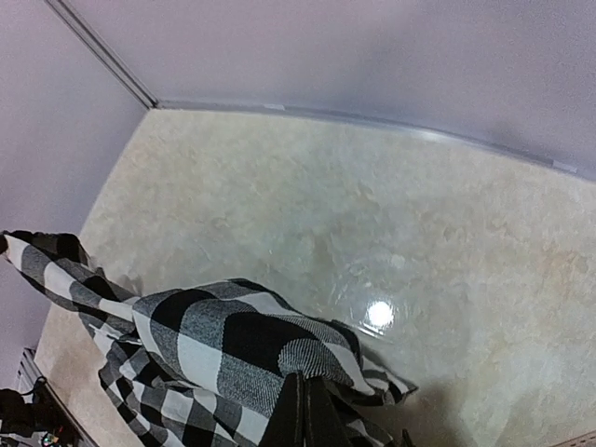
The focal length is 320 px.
Say the depth of the surface at (258, 123). Reply in plain English. 22.2 in, roughly.
quick q: the surface at (297, 383) under 2.1 in from the cam? (Y/N) N
Order the surface at (471, 365) and the surface at (420, 108) by distance to the camera: which is closest? Reply in plain English. It looks like the surface at (471, 365) is nearer.
Report the depth value at the surface at (281, 426). Reply in plain English. 2.5 in.
Judging from the image, how far is the surface at (440, 126) from the surface at (258, 123)? Reply in plain English. Around 12.5 in.
Range to the surface at (291, 431)? Reply in plain English. Depth: 2.4 in.
Find the depth of the surface at (440, 126). Reply in plain English. 17.3 in.
What is the direct line distance between the surface at (281, 426) and the surface at (471, 365)? Reply in plain English. Estimated: 13.7 in.
